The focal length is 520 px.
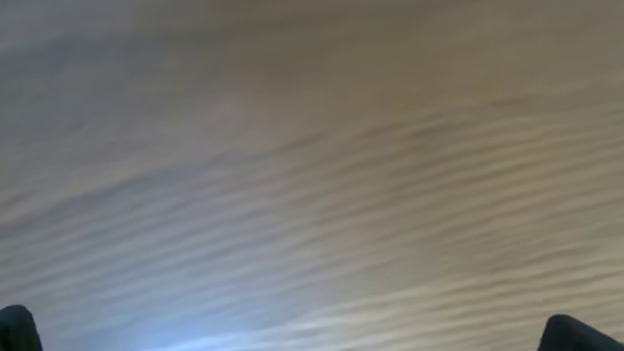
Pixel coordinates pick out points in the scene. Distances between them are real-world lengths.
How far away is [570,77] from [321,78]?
0.657ft

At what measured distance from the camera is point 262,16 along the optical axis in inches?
15.22

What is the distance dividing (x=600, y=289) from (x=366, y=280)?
0.184m

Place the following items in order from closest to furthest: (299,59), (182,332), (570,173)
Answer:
(182,332) < (299,59) < (570,173)

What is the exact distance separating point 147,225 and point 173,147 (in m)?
0.058

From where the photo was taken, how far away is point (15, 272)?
0.342m

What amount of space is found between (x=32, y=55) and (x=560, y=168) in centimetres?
40.1

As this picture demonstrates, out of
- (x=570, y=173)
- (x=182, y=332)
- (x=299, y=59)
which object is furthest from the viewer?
(x=570, y=173)

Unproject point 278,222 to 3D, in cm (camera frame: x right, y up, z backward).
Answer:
(-2.5, -3.4, -37.5)

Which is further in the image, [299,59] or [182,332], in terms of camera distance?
[299,59]

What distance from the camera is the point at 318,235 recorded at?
0.379 m

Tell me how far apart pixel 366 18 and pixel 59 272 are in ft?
0.942

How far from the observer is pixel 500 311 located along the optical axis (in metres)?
0.395

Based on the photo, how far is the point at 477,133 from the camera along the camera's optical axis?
407 mm

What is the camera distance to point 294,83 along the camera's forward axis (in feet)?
1.268

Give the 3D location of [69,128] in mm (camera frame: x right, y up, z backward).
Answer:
(-170, 33, -357)

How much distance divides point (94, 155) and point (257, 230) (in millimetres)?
126

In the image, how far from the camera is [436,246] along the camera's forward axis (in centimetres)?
39.2

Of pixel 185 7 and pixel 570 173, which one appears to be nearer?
pixel 185 7

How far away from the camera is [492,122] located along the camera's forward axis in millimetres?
409

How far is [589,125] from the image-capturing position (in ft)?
1.385

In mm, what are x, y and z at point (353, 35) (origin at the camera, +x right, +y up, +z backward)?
(31, 105, -397)

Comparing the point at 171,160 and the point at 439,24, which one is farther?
the point at 439,24
